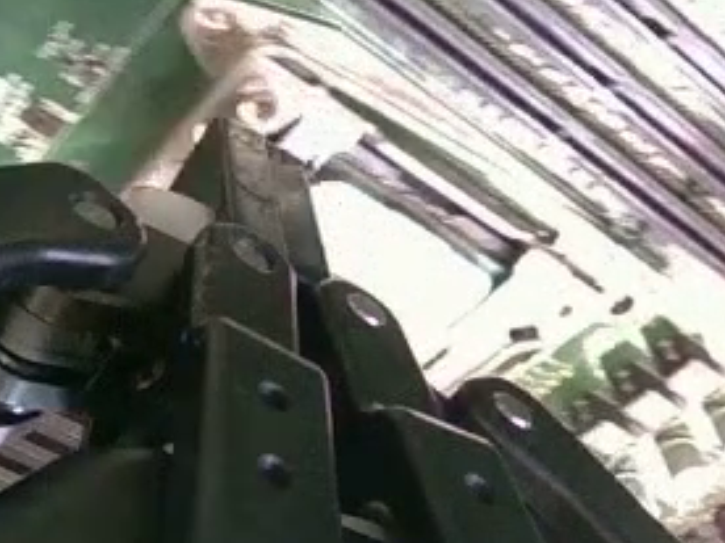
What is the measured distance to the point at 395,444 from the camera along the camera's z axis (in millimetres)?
100

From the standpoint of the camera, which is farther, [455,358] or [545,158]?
[455,358]

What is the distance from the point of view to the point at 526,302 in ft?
0.632

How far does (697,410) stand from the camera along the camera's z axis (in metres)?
0.228

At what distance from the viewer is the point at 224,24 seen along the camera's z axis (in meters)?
0.154

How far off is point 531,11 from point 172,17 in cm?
5.3

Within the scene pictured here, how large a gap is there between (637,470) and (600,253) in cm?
6.5

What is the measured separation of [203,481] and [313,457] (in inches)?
0.51

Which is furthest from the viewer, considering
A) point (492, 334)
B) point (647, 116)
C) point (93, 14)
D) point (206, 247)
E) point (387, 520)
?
point (492, 334)

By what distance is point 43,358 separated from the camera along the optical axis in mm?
104

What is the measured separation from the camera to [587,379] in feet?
0.713

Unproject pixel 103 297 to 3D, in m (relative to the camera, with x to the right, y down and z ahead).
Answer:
(-0.027, 0.003, 0.107)

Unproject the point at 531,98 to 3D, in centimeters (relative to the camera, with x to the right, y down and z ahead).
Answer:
(2.6, -2.7, 16.8)

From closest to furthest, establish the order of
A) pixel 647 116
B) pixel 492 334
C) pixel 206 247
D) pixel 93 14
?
pixel 206 247
pixel 93 14
pixel 647 116
pixel 492 334

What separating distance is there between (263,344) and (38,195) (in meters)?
0.029

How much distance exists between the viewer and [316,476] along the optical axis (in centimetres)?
8.6

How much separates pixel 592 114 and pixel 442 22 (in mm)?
31

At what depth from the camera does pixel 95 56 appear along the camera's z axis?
0.506 feet

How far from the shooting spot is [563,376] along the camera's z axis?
0.215 meters

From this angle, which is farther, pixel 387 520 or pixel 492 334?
pixel 492 334

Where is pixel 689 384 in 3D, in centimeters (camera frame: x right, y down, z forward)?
(6.2, 2.2, 21.5)

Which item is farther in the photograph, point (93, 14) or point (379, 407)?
point (93, 14)

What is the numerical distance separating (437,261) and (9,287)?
96 mm
